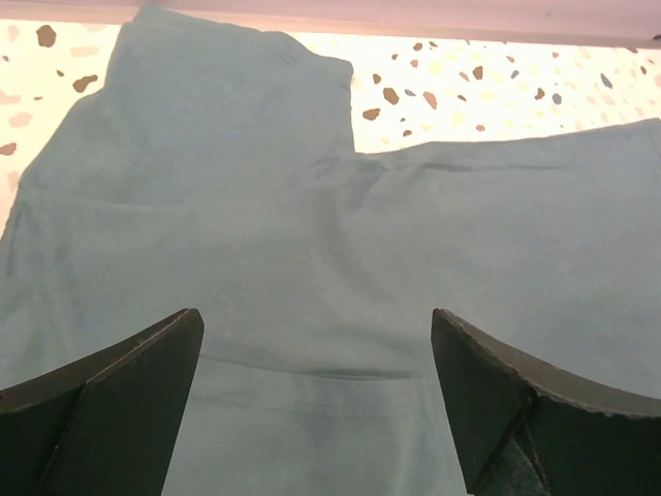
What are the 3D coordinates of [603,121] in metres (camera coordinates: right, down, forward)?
(0.291, -0.142, 0.435)

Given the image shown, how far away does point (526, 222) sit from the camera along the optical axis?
360 mm

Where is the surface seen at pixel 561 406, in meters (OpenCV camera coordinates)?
(0.037, 0.025, 0.065)

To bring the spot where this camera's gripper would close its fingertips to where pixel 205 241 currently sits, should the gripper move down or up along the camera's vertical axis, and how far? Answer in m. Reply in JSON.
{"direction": "up", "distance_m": 0.031}

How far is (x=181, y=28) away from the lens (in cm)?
32.7

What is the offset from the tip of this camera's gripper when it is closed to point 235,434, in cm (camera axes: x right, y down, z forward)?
(-5.4, 8.8, 9.6)

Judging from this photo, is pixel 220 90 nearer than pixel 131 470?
No

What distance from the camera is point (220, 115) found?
31.2cm

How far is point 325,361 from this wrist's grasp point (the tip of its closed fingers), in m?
0.135

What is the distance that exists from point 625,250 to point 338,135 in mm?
296

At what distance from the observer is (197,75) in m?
0.317

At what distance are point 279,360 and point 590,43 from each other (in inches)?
20.59

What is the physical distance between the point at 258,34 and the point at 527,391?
1.185 ft

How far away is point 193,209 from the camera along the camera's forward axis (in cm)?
28.2

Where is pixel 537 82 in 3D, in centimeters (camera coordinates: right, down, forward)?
(21.5, -18.1, 42.7)

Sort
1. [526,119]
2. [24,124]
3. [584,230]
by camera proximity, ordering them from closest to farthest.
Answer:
1. [24,124]
2. [584,230]
3. [526,119]

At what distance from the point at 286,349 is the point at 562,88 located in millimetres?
406

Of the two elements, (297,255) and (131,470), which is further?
(297,255)

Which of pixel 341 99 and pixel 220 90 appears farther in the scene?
pixel 341 99

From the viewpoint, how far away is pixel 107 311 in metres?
0.247

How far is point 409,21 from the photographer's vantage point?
41.0 centimetres

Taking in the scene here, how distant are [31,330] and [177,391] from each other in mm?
170

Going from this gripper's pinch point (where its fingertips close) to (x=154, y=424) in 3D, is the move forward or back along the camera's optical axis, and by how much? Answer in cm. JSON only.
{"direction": "back", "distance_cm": 4.0}

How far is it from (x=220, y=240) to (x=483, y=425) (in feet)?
0.732

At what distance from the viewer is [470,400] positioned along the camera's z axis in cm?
10.7

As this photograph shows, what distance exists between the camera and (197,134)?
0.989 ft

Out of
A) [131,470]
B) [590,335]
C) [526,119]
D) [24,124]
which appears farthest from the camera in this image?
[526,119]
